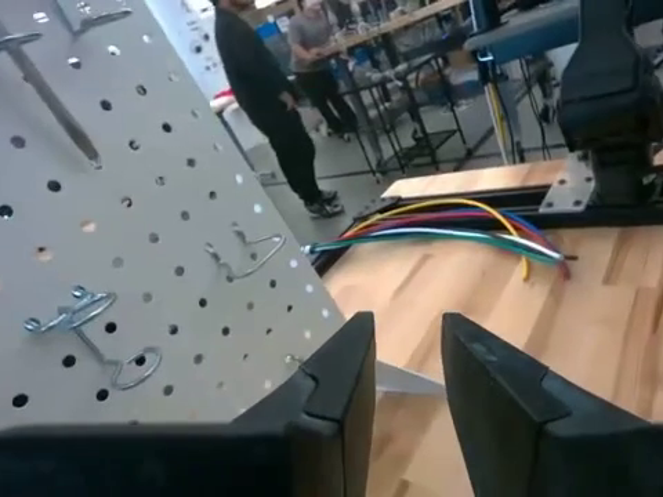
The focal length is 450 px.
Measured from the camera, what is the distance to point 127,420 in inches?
9.70

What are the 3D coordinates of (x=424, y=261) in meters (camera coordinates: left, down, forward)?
(-0.117, 0.016, 0.551)

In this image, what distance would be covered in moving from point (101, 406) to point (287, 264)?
0.472 feet

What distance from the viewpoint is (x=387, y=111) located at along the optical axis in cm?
357.6

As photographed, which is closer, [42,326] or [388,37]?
[42,326]

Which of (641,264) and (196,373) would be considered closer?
(196,373)

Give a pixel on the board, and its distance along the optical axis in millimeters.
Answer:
[87,249], 244 millimeters

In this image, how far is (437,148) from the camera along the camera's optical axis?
3377 millimetres

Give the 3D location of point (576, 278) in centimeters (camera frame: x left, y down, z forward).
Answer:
(-23.3, 2.8, 40.5)

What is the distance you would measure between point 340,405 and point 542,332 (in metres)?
0.36

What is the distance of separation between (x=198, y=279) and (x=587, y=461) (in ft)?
0.86

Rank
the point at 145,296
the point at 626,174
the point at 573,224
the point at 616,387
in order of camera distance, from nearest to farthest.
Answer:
the point at 145,296 < the point at 616,387 < the point at 626,174 < the point at 573,224

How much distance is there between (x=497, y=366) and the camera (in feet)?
0.24

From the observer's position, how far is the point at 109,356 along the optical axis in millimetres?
244

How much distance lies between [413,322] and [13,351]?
33.7 centimetres

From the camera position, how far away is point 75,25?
9.90 inches

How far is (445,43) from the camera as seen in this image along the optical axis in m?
2.95

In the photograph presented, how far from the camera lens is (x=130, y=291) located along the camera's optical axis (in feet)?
0.84
